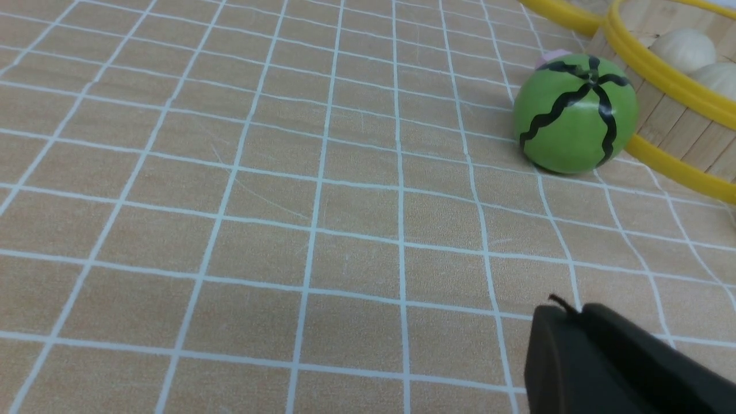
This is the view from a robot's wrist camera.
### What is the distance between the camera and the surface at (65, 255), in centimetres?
~23.3 centimetres.

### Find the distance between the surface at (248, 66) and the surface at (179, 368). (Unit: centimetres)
~23.2 centimetres.

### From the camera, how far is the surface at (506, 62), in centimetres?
~46.1 centimetres.

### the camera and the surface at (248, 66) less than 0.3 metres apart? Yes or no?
No.

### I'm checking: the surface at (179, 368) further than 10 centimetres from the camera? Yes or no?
Yes.

